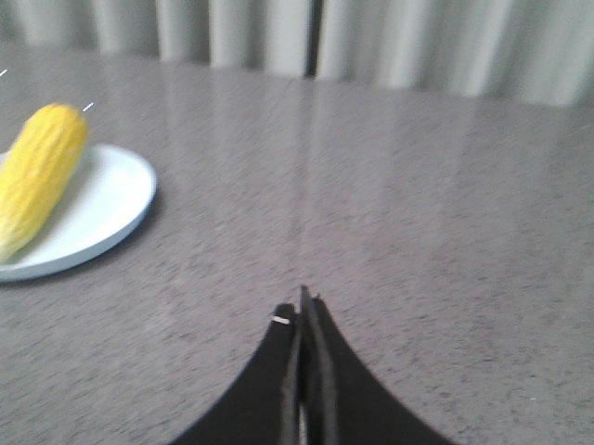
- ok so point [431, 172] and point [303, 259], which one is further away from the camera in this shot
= point [431, 172]
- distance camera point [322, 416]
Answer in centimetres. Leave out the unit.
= 6.8
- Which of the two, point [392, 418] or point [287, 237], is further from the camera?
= point [287, 237]
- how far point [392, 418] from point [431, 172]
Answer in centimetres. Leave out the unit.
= 45.9
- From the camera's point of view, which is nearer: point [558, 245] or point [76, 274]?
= point [76, 274]
